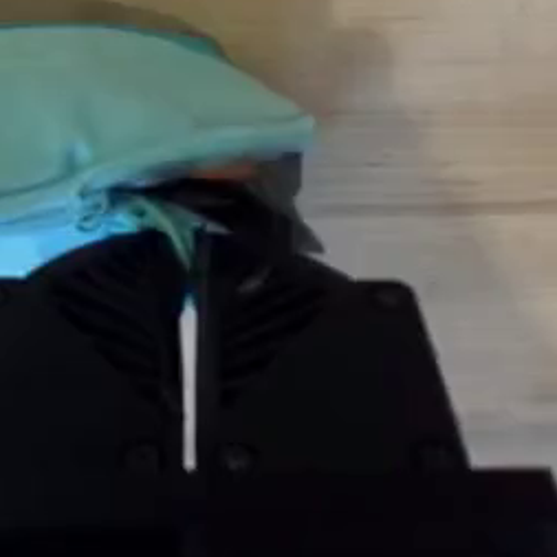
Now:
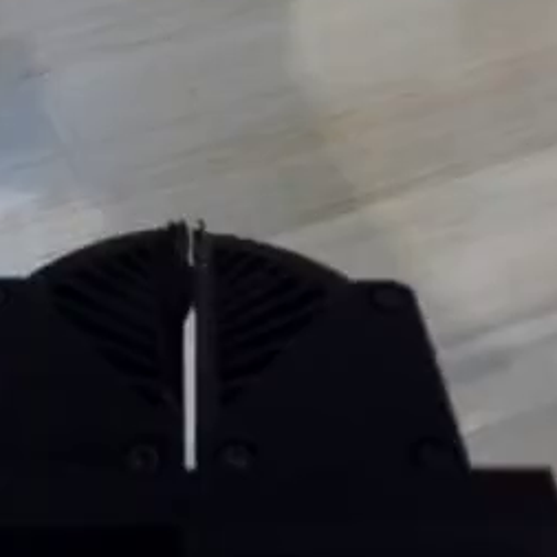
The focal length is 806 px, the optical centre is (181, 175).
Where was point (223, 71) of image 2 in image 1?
out of view
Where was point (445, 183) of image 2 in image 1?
out of view
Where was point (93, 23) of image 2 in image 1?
out of view
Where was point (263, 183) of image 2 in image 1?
out of view
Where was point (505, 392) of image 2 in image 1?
out of view
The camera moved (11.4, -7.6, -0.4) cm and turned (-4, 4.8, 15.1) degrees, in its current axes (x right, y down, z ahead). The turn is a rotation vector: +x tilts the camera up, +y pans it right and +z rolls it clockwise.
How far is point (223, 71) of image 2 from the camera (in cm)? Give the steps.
Match in image 1: out of view, so can't triangulate
Estimated depth ~ 28.6 cm
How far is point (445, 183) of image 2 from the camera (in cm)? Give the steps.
Match in image 1: out of view, so can't triangulate
Estimated depth ~ 33.0 cm
